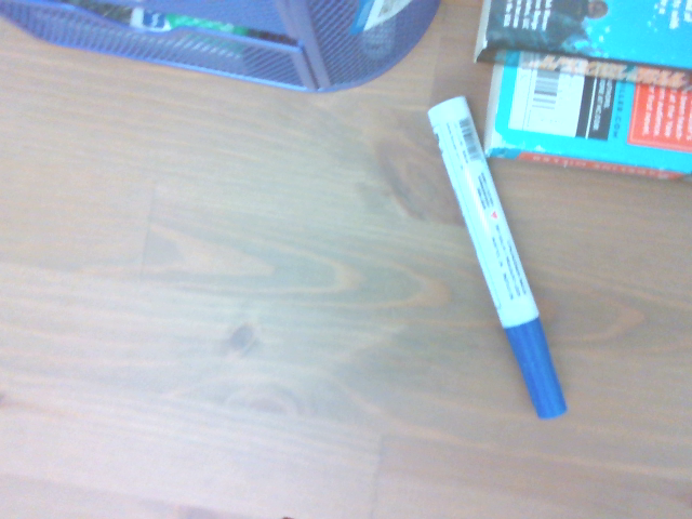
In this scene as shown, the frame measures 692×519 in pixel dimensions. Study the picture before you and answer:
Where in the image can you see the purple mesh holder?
(271, 44)

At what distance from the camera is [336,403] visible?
0.956ft

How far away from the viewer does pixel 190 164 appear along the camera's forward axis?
0.966ft

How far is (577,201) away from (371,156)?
0.092m

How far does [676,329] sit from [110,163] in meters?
0.258

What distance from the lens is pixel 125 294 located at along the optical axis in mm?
296

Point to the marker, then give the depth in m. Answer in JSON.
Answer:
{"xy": [497, 254], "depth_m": 0.271}

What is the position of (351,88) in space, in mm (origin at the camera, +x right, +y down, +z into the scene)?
(2, -73, 291)

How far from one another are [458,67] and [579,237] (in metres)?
0.091

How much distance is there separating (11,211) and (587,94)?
25.2cm

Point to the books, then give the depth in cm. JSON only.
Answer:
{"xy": [589, 97], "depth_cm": 25.8}

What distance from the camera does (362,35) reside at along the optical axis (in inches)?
9.12

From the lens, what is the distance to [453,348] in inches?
11.37

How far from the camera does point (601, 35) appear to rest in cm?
23.3

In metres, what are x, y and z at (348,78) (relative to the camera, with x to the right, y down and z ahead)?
(0.001, -0.074, 0.278)

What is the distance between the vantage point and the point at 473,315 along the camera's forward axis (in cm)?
28.8

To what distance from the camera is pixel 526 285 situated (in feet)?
0.895
